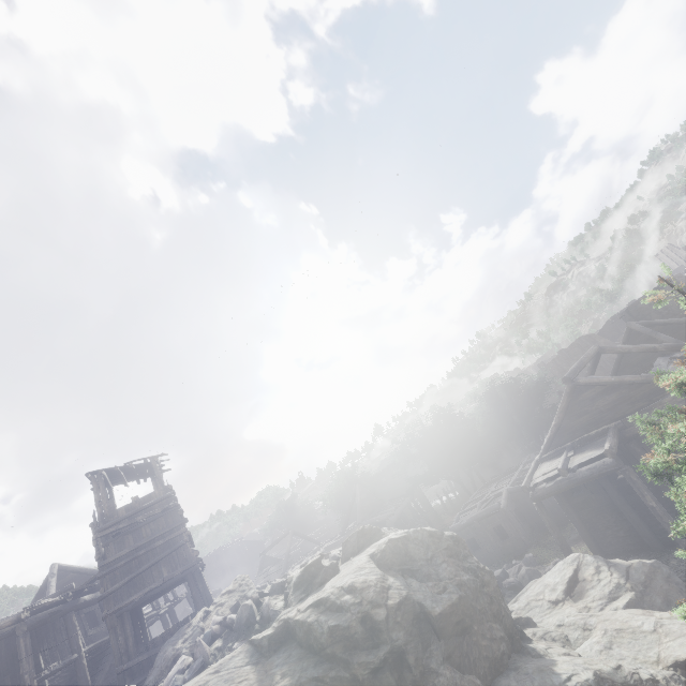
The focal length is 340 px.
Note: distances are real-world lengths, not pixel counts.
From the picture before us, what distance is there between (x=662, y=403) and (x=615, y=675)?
11597mm

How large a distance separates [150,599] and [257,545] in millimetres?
64846

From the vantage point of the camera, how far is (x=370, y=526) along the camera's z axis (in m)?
11.4

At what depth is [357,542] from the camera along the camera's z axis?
428 inches

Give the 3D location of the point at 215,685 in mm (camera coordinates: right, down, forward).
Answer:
(-2682, 7231, 7242)

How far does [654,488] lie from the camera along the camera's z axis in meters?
14.9

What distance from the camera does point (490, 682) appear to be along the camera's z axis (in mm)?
7590

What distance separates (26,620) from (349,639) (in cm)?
1793

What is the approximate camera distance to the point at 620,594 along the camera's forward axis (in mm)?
11789

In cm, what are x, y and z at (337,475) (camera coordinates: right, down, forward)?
(-86, 1935, 5012)

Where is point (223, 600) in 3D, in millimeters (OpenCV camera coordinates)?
(-4530, 9770, 13000)

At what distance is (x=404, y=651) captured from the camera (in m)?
7.03

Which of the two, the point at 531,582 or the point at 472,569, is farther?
the point at 531,582

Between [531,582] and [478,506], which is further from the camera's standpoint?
[478,506]

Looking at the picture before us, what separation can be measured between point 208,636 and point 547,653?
9276mm

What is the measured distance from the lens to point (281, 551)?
55.0 meters

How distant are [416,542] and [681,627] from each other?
6593mm

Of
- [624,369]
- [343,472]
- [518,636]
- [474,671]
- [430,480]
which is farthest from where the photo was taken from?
[343,472]

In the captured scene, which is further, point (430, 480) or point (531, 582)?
point (430, 480)

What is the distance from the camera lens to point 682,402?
13883 millimetres

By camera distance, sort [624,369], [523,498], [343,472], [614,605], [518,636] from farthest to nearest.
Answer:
[343,472] → [624,369] → [523,498] → [614,605] → [518,636]

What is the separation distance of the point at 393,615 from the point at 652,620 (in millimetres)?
7632

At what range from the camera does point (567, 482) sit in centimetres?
1562
